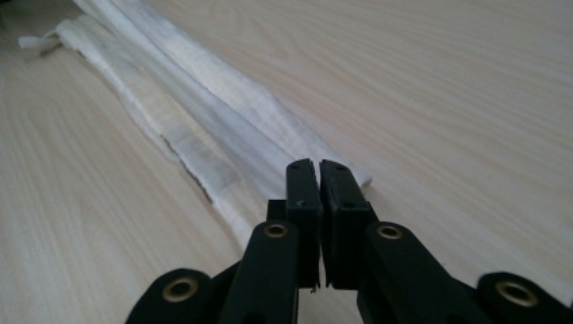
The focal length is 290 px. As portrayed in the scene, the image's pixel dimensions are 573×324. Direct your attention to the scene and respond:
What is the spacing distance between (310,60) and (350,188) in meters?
0.171

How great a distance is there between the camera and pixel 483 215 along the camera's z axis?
0.150 metres

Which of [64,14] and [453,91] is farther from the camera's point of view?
[64,14]

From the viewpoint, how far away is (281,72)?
0.731 feet

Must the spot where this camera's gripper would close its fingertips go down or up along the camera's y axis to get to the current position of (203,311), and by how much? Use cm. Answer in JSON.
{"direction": "down", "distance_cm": 2.0}

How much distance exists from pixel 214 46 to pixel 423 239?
0.211m

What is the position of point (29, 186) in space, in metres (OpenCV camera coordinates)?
(-0.152, 0.015, 0.173)

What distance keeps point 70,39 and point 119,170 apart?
15.3 cm

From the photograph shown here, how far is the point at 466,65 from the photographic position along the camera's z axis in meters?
0.220

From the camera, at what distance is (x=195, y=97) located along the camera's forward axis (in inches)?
7.59

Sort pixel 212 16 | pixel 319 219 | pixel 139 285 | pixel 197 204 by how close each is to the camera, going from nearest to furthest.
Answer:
pixel 319 219
pixel 139 285
pixel 197 204
pixel 212 16

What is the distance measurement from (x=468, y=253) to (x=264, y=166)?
108mm

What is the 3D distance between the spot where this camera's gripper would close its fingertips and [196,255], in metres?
0.074

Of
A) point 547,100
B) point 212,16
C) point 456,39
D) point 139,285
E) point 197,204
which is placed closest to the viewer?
point 139,285

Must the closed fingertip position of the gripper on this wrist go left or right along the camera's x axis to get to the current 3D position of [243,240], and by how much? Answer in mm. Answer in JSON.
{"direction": "left", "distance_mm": 29}

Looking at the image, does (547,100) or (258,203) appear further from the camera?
(547,100)

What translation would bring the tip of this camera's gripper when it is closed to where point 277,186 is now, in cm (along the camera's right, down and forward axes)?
(-1.3, 0.6, 3.5)

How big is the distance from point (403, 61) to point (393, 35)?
0.113 feet

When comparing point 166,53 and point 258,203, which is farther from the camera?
point 166,53

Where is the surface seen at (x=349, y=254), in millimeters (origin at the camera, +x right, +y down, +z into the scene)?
(16, 23, 74)

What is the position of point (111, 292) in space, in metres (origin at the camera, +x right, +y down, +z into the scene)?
(-0.082, 0.061, 0.136)

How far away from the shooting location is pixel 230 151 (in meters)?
0.170

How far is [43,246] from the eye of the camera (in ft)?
0.495

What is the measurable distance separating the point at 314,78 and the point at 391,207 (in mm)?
111

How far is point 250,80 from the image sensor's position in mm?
202

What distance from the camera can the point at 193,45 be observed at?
8.85 inches

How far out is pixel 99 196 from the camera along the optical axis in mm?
167
